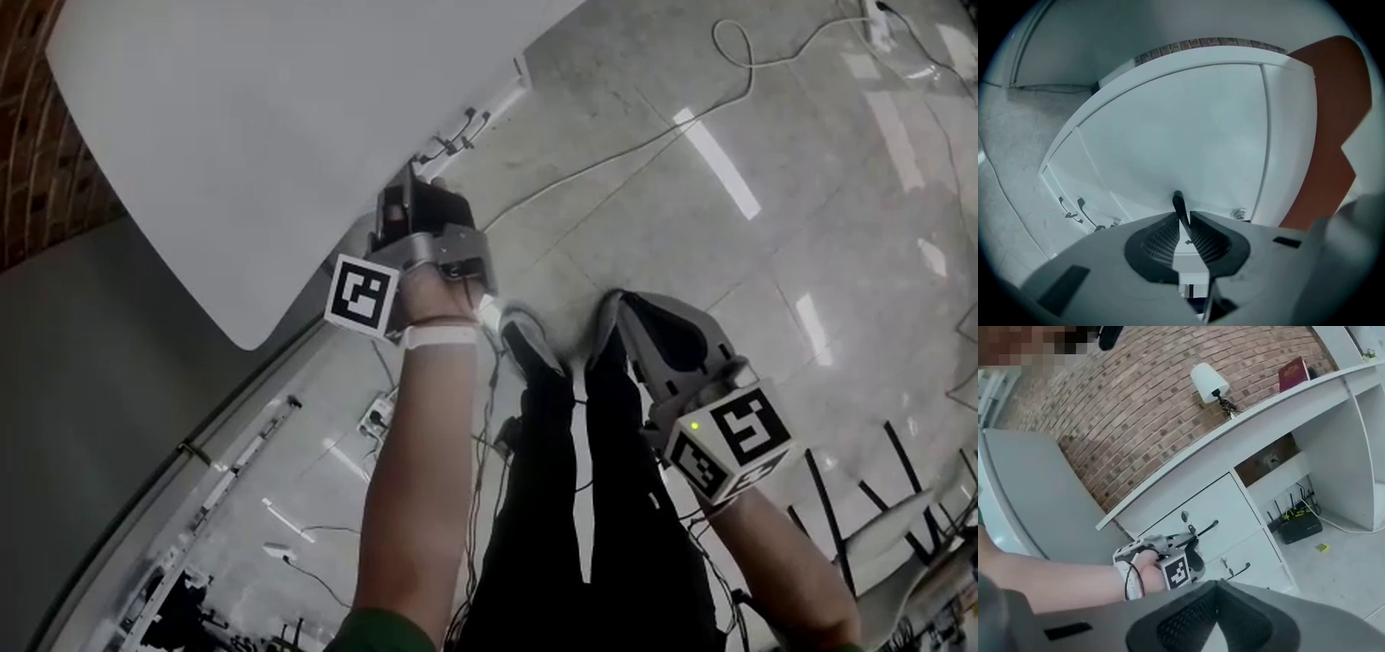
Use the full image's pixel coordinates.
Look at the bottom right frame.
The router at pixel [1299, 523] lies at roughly 68.2 centimeters from the camera.
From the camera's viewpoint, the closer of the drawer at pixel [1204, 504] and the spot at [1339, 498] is the drawer at pixel [1204, 504].
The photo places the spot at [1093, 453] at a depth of 90.7 centimeters.
